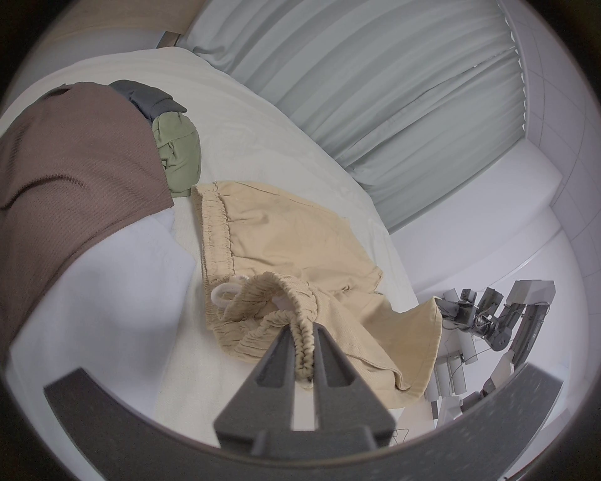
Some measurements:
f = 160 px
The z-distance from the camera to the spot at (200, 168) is 20 cm.
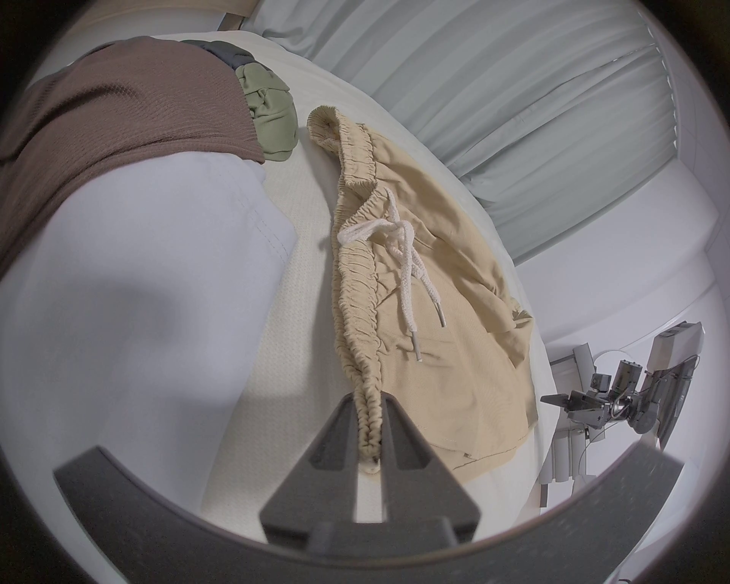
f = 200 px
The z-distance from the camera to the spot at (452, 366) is 14 cm.
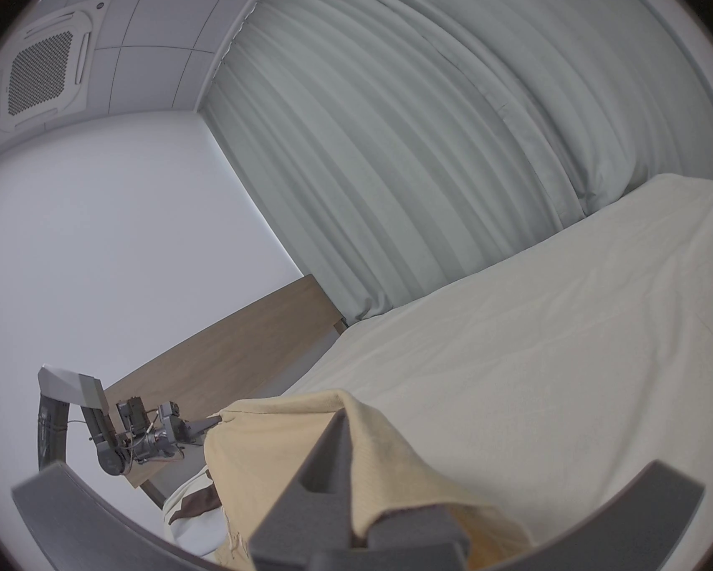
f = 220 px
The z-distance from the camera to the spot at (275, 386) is 102 cm.
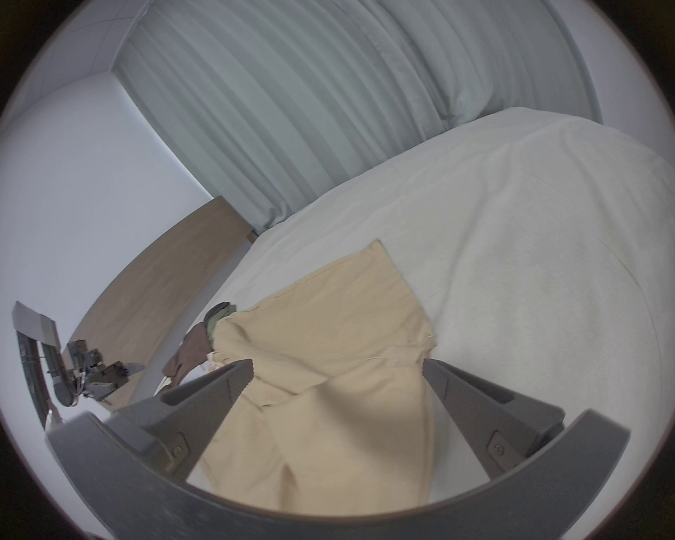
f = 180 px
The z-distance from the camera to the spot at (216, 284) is 102 cm.
